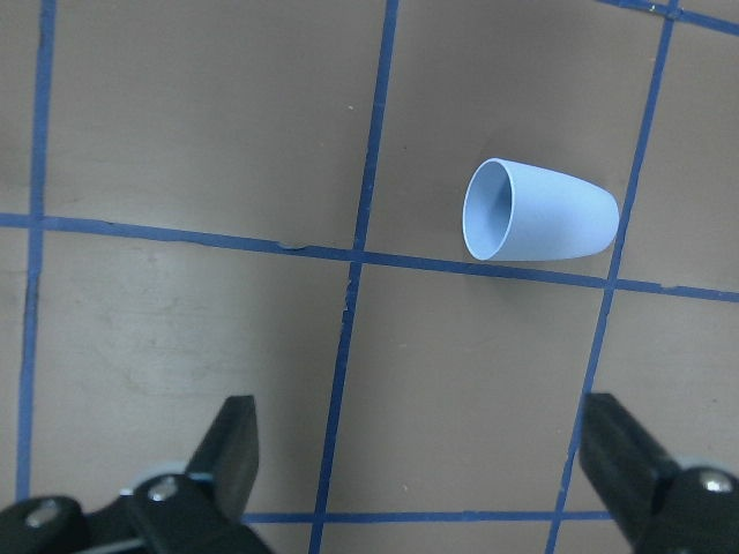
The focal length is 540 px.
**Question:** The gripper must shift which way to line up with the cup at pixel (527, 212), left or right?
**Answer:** right

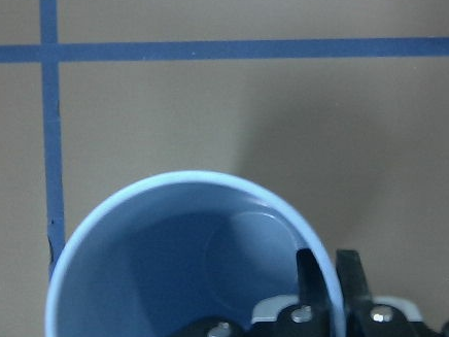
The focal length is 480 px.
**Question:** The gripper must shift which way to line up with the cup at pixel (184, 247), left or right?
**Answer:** left

